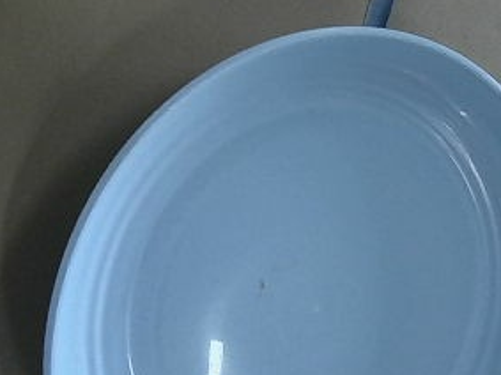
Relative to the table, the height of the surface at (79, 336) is 1.5 cm.
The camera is 25.7 cm above the table.
